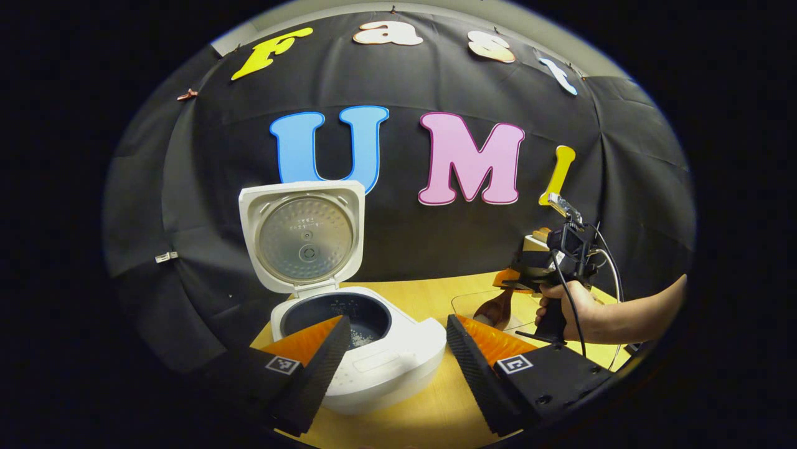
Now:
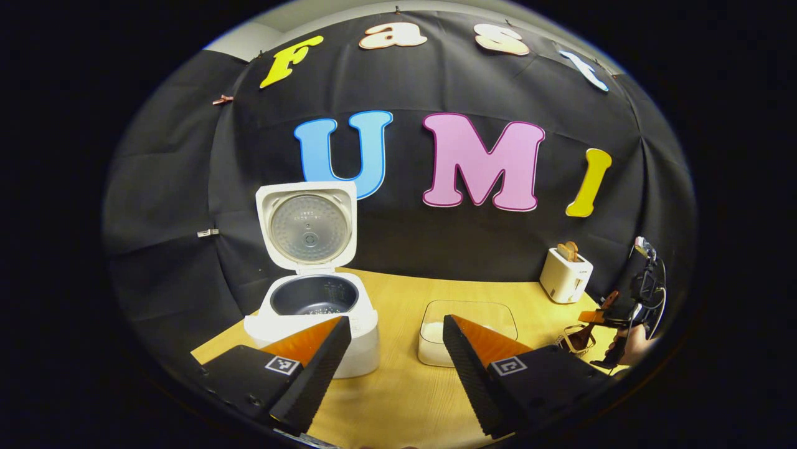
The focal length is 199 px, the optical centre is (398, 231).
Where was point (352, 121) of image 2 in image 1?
[344, 115]
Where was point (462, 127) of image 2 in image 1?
[457, 127]
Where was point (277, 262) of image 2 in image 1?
[267, 285]
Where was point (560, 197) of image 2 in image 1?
[535, 189]
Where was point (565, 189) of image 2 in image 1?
[539, 182]
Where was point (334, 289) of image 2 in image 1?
[343, 307]
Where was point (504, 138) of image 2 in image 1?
[492, 137]
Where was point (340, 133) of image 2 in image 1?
[328, 129]
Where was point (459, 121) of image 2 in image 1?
[454, 121]
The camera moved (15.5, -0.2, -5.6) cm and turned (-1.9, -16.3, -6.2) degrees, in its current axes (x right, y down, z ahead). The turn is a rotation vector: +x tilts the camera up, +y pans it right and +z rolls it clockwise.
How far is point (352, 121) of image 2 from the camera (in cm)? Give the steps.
In image 1: (344, 115)
Lens distortion: too large to triangulate
Depth ~ 51.1 cm
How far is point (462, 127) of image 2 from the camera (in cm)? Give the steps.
In image 1: (457, 127)
Lens distortion: too large to triangulate
Depth ~ 46.3 cm
